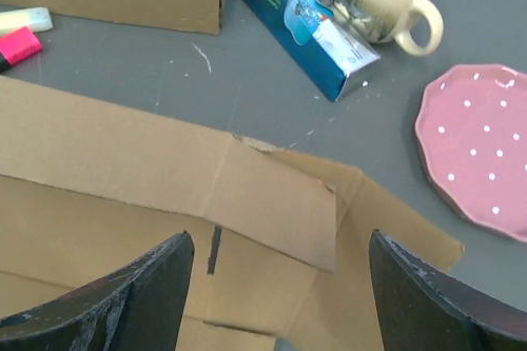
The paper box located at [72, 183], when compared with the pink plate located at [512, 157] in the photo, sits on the left.
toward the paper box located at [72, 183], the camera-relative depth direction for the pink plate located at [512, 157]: closer
